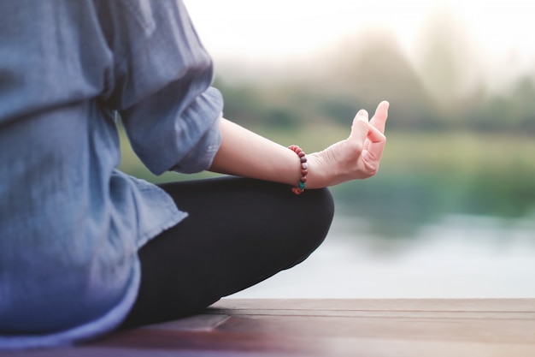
**What is the longest measurement of the beaded bracelet at pixel (302, 169)?
Options: 0.26 m | 0.06 m | 0.13 m | 0.03 m**
0.06 m

**Distance of the beaded bracelet at pixel (302, 169) from the lens?
Options: 3.93 m | 2.21 m | 1.25 m | 6.98 m**
1.25 m

